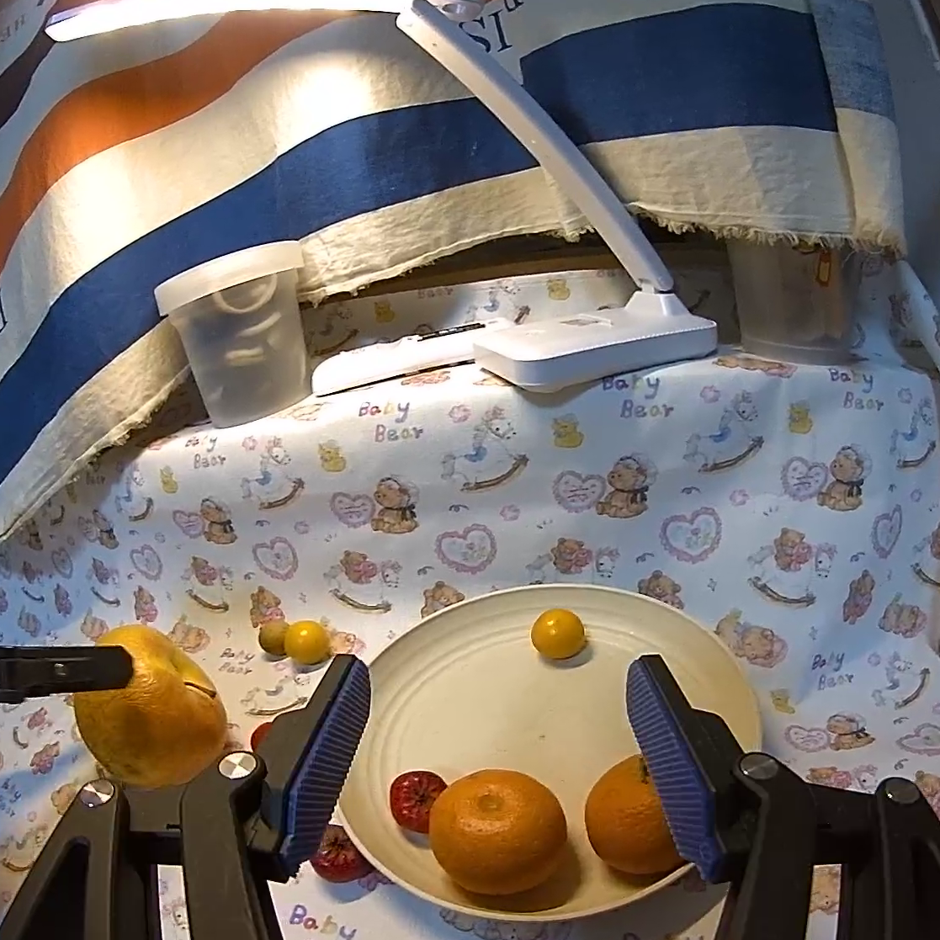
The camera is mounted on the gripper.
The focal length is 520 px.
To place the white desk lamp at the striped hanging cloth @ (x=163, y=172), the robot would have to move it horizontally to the left in the image.
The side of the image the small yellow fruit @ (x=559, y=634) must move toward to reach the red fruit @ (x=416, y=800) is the left.
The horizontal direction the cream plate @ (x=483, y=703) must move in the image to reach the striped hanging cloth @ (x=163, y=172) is left.
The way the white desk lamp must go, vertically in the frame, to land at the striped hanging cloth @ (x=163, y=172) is up.
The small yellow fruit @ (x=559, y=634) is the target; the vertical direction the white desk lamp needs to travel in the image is down.
